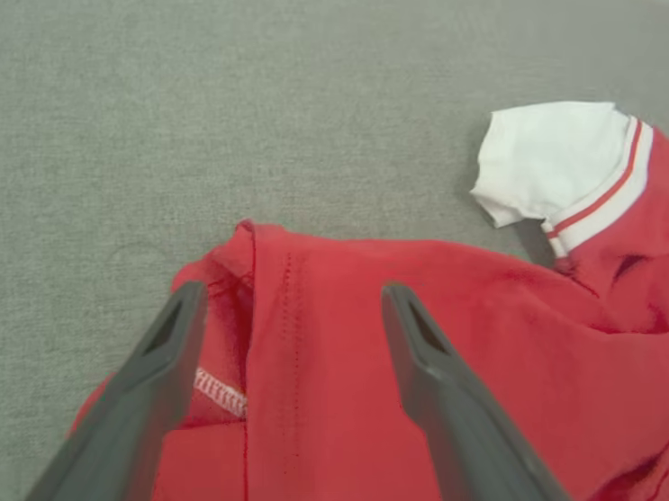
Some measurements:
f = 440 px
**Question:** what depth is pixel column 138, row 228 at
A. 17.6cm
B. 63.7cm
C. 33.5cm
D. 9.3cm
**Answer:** A

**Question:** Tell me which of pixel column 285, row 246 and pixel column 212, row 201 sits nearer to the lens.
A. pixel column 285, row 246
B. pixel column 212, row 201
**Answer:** A

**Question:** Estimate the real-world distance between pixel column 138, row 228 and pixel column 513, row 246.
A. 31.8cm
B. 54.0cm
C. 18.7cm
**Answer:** C

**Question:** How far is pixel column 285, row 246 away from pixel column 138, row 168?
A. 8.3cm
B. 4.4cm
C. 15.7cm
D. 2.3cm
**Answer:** A

